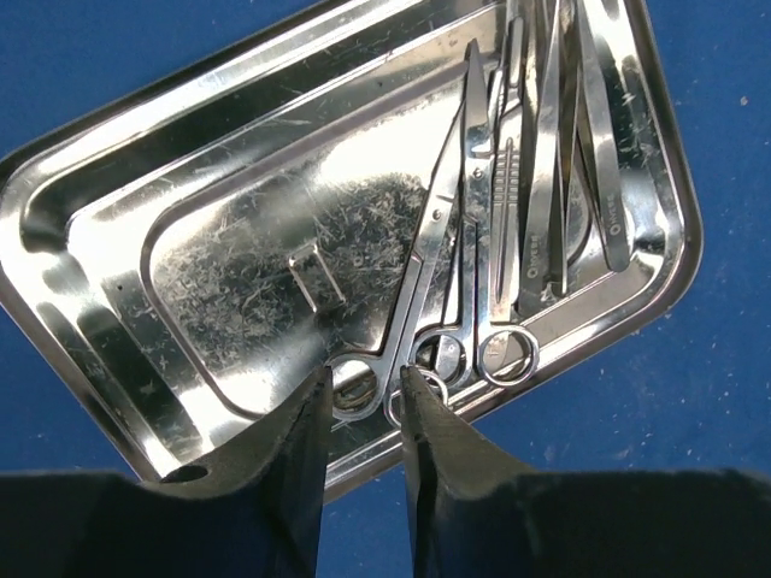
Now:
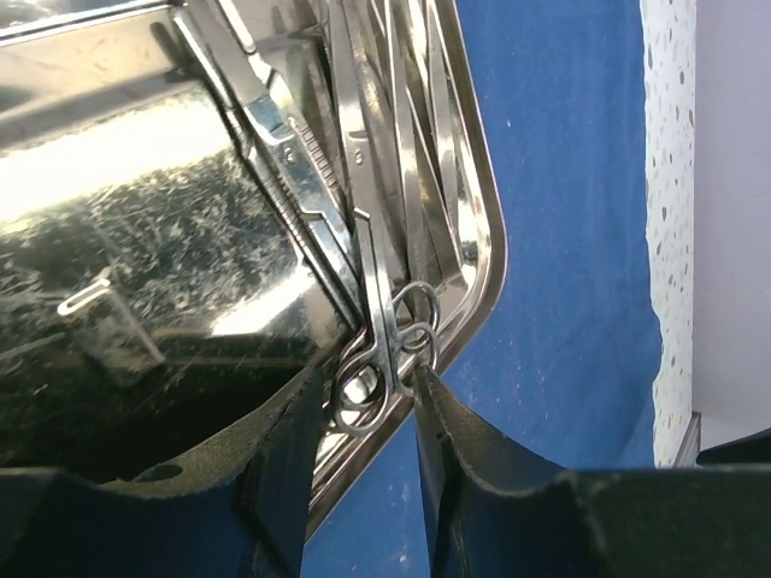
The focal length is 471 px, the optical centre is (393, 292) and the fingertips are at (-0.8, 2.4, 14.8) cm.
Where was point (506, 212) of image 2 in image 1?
[717, 205]
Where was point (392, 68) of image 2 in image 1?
[546, 77]
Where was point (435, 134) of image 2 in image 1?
[590, 134]
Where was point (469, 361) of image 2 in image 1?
[645, 354]
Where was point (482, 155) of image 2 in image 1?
[677, 150]
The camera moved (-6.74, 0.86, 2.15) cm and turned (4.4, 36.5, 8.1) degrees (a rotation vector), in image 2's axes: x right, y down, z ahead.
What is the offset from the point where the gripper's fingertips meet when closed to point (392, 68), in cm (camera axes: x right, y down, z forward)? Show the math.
Same point in image 1: (546, 77)
Lens distortion: small
With the camera's turn undone = (546, 77) rotated by (-4.4, -36.5, -8.1) degrees = (206, 119)
Parallax in x = 206 - 392 = -186 px
Pixels from centre = 206 - 393 = -187 px
Depth = (focal length * move right - pixels from centre * move ahead) / parallax = (471 * (-6.74) - (-187) * 2.15) / (-186) = (-3174.54 - (-402.05)) / (-186) = -2772.49 / (-186) = 14.9 cm
Right of the camera = (x - centre x) * depth / focal length = (392 - 393) * 14.9 / 471 = 0.0 cm
Down from the camera = (y - centre y) * depth / focal length = (68 - 292) * 14.9 / 471 = -7.1 cm
Offset = (right, down, depth) - fingertips = (0.0, -7.1, 14.9) - (-0.8, 2.4, 14.8) = (0.8, -9.5, 0.1) cm
Is that point where the fingertips would close? no
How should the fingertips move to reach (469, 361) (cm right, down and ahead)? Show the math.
Same point in image 1: (645, 354)
Lens distortion: small
With the camera's turn undone = (645, 354) rotated by (-4.4, -36.5, -8.1) degrees = (333, 371)
Parallax in x = 333 - 469 = -136 px
Pixels from centre = 333 - 393 = -60 px
Depth = (focal length * move right - pixels from centre * move ahead) / parallax = (471 * (-6.74) - (-60) * 2.15) / (-136) = (-3174.54 - (-129)) / (-136) = -3045.54 / (-136) = 22.4 cm
Right of the camera = (x - centre x) * depth / focal length = (469 - 393) * 22.4 / 471 = 3.6 cm
Down from the camera = (y - centre y) * depth / focal length = (361 - 292) * 22.4 / 471 = 3.3 cm
Offset = (right, down, depth) - fingertips = (3.6, 3.3, 22.4) - (-0.8, 2.4, 14.8) = (4.4, 0.9, 7.6) cm
Is that point where the fingertips would close? no
